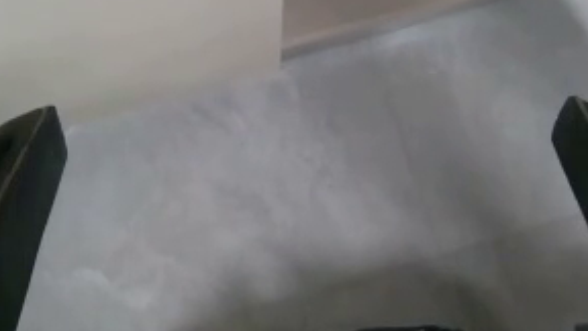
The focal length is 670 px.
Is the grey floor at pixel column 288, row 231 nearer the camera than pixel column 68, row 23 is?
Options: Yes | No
No
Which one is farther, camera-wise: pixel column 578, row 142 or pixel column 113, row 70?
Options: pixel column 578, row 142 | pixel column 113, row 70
pixel column 113, row 70
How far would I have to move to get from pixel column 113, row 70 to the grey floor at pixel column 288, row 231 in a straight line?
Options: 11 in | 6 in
11 in
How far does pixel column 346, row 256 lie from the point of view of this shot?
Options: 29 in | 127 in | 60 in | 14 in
29 in
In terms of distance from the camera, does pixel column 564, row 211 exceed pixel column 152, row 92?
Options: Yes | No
Yes
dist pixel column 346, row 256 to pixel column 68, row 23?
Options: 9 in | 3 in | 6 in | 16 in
16 in
